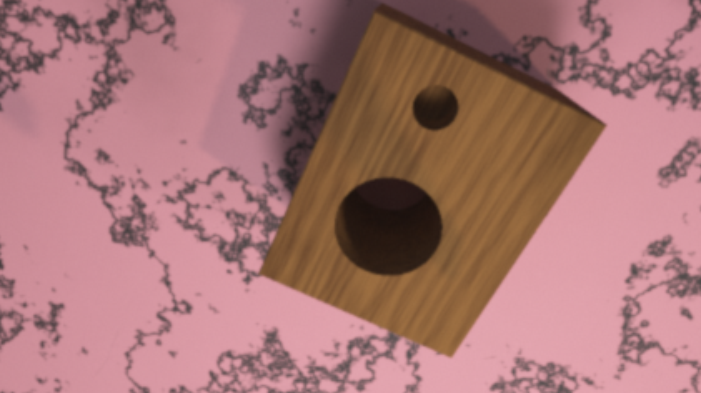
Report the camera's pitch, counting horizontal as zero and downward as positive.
68°
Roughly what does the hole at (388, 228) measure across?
30 mm
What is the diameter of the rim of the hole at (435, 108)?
11 mm
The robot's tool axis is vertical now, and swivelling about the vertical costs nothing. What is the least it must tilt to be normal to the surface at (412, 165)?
0°
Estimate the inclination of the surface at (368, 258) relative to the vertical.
0°
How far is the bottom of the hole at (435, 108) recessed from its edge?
11 mm
